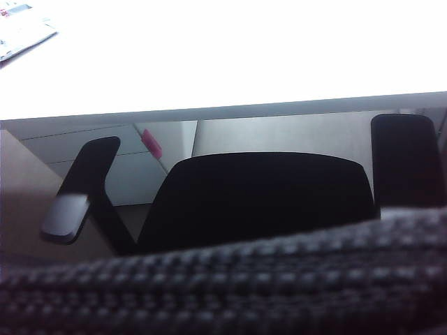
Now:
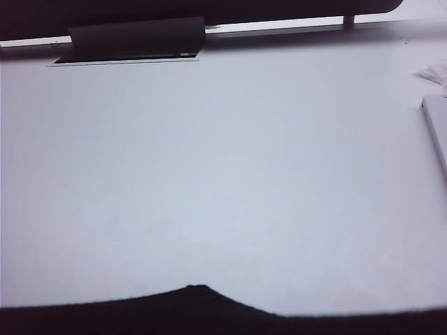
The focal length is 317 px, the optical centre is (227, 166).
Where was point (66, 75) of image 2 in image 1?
out of view
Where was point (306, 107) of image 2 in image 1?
out of view
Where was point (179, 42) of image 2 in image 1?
out of view
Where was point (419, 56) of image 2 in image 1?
out of view
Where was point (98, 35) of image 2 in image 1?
out of view
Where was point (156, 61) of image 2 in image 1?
out of view
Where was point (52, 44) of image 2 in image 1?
out of view
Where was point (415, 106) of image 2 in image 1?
out of view
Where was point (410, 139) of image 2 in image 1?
out of view
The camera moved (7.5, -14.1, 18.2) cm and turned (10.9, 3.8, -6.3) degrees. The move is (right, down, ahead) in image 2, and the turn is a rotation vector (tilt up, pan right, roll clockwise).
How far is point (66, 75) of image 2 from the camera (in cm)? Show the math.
Match in image 1: out of view, so can't triangulate
Estimated depth ~ 74.4 cm
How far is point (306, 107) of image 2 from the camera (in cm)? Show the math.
Match in image 1: out of view, so can't triangulate
Estimated depth ~ 50.5 cm
